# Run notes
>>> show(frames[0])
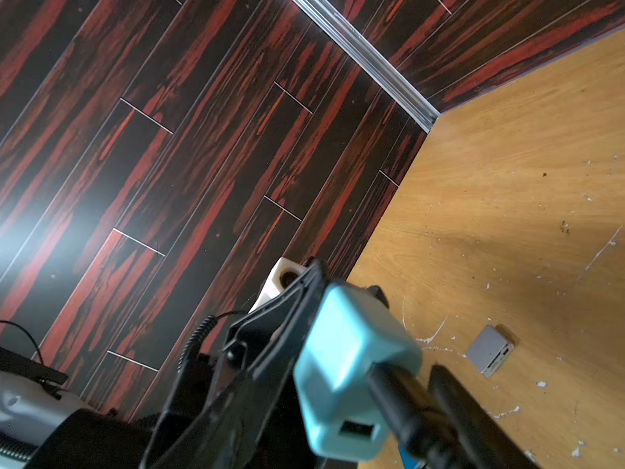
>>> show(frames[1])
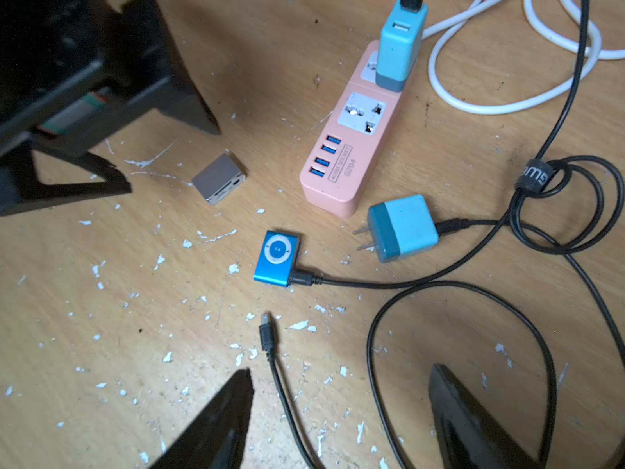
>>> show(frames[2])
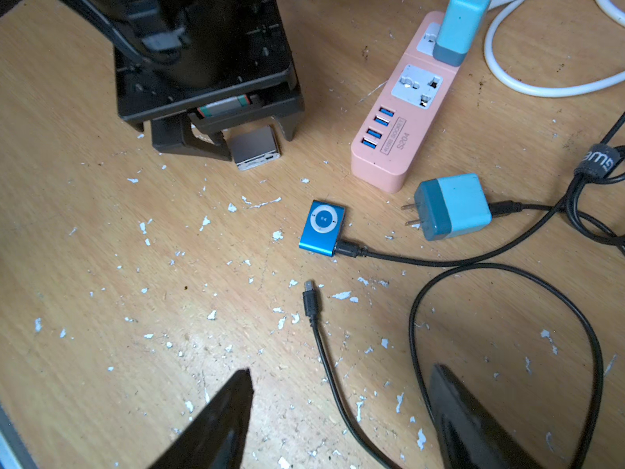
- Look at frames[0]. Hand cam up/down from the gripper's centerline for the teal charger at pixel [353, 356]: Up.
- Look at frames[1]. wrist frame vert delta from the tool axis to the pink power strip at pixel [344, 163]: 4.0 centimetres up.
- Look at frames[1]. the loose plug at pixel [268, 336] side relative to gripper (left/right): Left.
